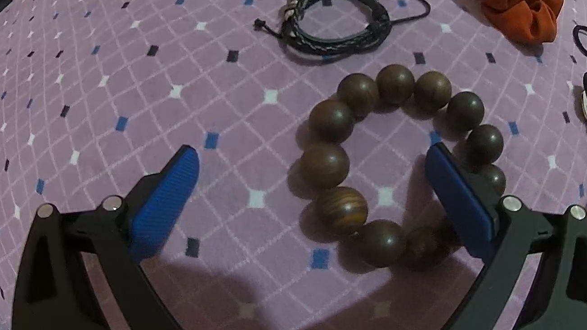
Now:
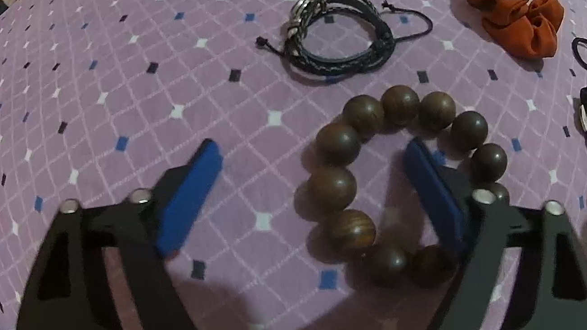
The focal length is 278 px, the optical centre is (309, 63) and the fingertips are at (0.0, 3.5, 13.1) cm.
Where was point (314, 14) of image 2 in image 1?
out of view
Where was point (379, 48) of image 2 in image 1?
[375, 30]
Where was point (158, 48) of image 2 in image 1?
[158, 32]
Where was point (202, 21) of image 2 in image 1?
[202, 6]
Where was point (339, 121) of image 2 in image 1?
[333, 98]
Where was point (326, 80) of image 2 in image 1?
[322, 60]
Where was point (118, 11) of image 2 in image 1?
out of view
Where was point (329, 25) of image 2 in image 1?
[327, 8]
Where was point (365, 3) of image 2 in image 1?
out of view
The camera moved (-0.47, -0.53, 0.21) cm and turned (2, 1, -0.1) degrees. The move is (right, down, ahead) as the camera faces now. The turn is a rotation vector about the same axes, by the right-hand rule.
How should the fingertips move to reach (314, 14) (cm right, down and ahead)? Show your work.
Match in image 1: out of view, so can't triangulate
Estimated depth ≈ 18.1 cm
Right of the camera = (x − centre x) × depth / focal length = (314 − 309) × 18.1 / 278 = 0.3 cm
Down from the camera = (y − centre y) × depth / focal length = (14 − 63) × 18.1 / 278 = -3.2 cm
Offset = (right, down, depth) − fingertips = (0.3, -3.2, 18.1) − (0.0, 3.5, 13.1) = (0.3, -6.7, 5.0) cm
Between the fingers? no
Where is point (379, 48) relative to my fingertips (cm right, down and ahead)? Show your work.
Match in image 1: (375, 30)
Lens distortion: small
Corrected for the turn = (375, 30) rotated by (-2, -1, 0.1) degrees = (370, 40)
Parallax in x = 370 − 379 = -9 px, too small to triangulate
Estimated depth ≈ 15.6 cm
Right of the camera = (x − centre x) × depth / focal length = (379 − 309) × 15.6 / 278 = 3.9 cm
Down from the camera = (y − centre y) × depth / focal length = (48 − 63) × 15.6 / 278 = -0.8 cm
Offset = (right, down, depth) − fingertips = (3.9, -0.8, 15.6) − (0.0, 3.5, 13.1) = (3.9, -4.3, 2.5) cm
Between the fingers? no
